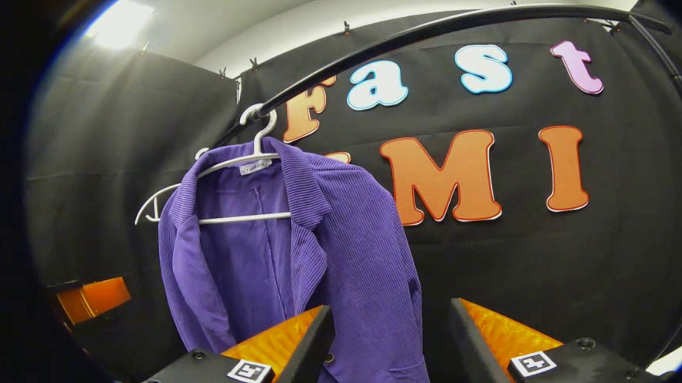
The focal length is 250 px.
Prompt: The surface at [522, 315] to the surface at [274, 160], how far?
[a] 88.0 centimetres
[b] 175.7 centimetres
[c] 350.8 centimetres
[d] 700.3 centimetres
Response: a

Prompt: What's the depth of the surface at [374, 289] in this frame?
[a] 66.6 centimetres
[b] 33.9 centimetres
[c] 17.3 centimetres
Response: b

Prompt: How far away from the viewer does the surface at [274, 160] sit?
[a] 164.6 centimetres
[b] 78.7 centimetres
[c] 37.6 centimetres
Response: c

